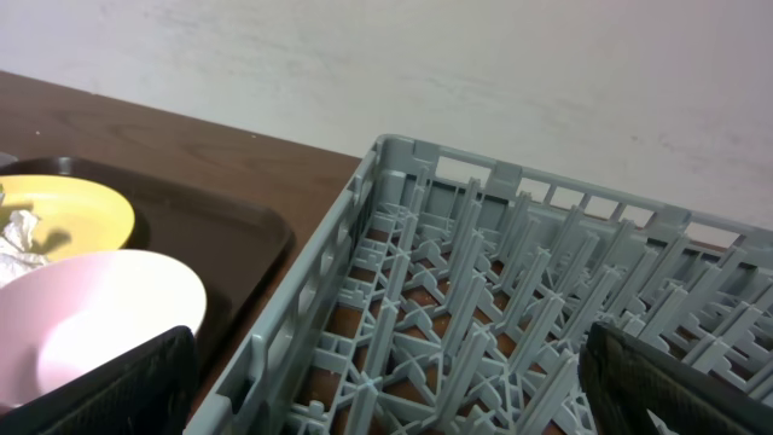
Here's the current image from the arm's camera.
Question: How far sideways must you move the gripper to be aligned with the grey rack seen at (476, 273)? I need it in cm.
Answer: The arm's lateral step to align the jaws with the grey rack is 6.2 cm to the right.

Question: Checking alignment with the white bowl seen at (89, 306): does the arm go left or right?
Answer: With the gripper as reference, the white bowl sits to the left.

Question: What is the depth gap between the gripper fingertips and the white bowl, along the approach direction only? I need it in cm.
Answer: The white bowl lies ahead of the gripper tips, along the gripper axis, by 14.3 cm.

Question: Is the gripper going to be short of the grey rack even after moving 12 cm in the direction it points?
Answer: yes

